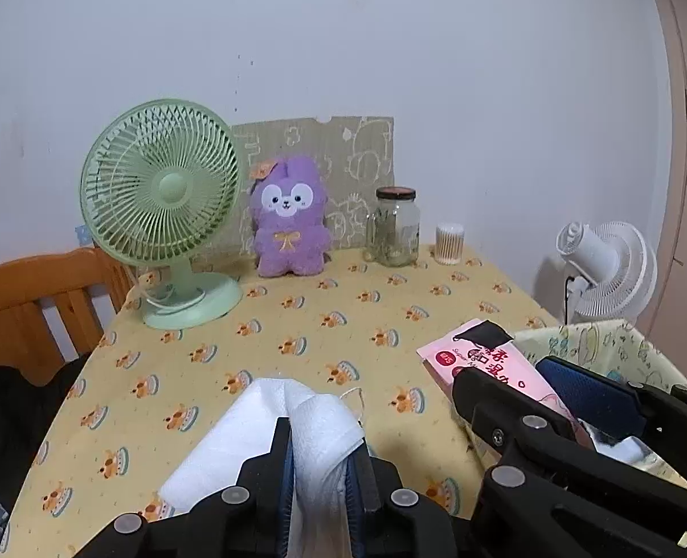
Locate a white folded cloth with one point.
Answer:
(265, 435)

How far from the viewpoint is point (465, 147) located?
712 mm

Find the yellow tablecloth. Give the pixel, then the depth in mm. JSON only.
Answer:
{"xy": [311, 316], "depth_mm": 498}

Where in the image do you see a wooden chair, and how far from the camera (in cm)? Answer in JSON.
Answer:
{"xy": [20, 304], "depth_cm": 58.5}

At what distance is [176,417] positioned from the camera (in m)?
0.315

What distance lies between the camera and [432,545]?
52 mm

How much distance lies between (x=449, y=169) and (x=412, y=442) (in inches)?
24.03

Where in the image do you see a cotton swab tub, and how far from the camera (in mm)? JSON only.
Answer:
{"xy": [450, 236], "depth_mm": 648}

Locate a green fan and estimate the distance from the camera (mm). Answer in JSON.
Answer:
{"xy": [166, 208], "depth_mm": 375}

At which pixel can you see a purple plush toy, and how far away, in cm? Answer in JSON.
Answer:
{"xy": [291, 225], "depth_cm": 60.1}

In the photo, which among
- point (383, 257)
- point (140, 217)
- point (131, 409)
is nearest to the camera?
point (131, 409)

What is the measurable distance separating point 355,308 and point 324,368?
0.144m

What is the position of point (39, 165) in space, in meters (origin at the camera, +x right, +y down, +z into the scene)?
(-0.637, -0.285, 0.516)

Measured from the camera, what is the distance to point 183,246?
42.5 centimetres

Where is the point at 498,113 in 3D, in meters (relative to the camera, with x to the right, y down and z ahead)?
(0.356, -0.393, 0.690)

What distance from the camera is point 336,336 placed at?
44.8 cm

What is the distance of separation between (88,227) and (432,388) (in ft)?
1.439

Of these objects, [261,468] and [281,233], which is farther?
[281,233]

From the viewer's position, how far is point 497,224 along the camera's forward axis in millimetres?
802

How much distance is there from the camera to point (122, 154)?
13.00 inches

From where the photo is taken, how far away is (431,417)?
31.5 centimetres

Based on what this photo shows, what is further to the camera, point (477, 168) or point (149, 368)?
point (477, 168)

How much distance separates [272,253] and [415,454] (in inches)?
17.07
